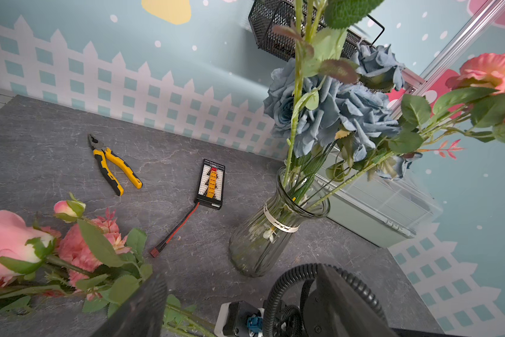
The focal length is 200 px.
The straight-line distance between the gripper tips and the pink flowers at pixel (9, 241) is thirty centimetres.
